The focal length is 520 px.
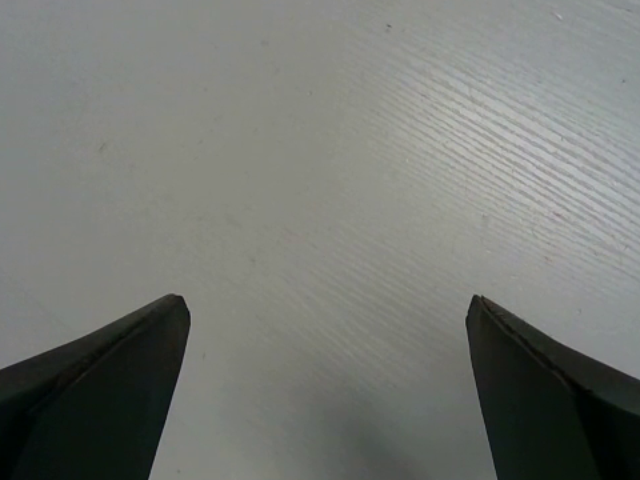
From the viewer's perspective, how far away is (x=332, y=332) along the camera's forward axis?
273mm

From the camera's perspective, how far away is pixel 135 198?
1.048ft

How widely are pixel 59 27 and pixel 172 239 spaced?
0.164 meters

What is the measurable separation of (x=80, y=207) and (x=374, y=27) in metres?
0.208

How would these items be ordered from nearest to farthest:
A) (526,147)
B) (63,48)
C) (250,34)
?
(526,147) → (250,34) → (63,48)

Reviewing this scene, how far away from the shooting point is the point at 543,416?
91 mm

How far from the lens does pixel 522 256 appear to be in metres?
0.243

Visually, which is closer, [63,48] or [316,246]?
[316,246]

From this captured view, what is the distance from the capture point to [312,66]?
28.4 cm

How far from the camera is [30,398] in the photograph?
7.9 centimetres

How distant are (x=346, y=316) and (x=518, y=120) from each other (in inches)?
5.08

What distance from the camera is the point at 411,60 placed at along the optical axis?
26.6 centimetres

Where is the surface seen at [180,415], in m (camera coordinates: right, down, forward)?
(-0.080, 0.101, 0.302)

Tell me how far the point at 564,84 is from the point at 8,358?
36.8cm

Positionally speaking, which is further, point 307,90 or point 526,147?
point 307,90

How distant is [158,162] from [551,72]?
8.67 inches

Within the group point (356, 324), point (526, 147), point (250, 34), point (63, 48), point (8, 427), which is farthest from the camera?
point (63, 48)

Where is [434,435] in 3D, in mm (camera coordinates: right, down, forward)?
(56, 97, 253)

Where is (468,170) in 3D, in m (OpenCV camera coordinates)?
(0.073, -0.034, 0.253)

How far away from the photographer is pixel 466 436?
0.248 meters

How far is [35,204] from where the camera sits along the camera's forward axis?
0.346 m

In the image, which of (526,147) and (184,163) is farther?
(184,163)

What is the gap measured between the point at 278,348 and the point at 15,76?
0.840 feet
